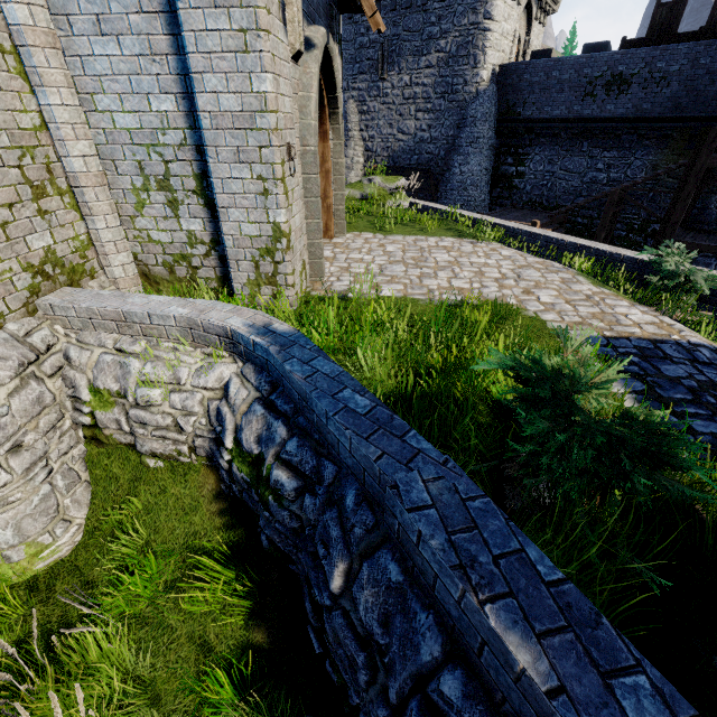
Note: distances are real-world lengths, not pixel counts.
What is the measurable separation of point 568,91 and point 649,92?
3.55 m

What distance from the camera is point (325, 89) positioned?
7.82 metres

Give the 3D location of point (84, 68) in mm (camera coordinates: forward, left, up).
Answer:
(4496, 3435, 3632)

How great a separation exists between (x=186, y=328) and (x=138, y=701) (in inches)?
145

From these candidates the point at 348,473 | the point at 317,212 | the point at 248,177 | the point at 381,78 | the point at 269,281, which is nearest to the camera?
the point at 348,473

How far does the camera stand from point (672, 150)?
663 inches

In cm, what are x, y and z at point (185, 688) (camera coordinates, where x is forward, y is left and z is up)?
(309, 149, -284)

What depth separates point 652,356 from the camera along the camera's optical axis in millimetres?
4703

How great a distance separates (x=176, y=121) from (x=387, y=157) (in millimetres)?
22826

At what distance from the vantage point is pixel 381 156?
80.8 feet

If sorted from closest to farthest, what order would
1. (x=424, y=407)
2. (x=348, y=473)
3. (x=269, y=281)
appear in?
(x=348, y=473), (x=424, y=407), (x=269, y=281)

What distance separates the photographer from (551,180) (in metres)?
20.8

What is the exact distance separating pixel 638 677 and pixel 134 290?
7.03 meters

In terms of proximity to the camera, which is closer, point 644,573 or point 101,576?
point 644,573

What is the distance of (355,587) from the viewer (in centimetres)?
243

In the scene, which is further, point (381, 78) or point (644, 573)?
point (381, 78)

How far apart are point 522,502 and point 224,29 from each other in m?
5.71

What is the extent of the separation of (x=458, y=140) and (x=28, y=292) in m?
23.0

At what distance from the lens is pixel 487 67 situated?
63.1 ft

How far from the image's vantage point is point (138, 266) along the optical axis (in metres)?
5.88

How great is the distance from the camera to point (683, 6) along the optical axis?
15.3m

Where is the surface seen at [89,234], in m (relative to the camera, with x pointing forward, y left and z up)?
(5.41, 4.07, 1.87)

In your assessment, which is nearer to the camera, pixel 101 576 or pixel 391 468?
pixel 391 468
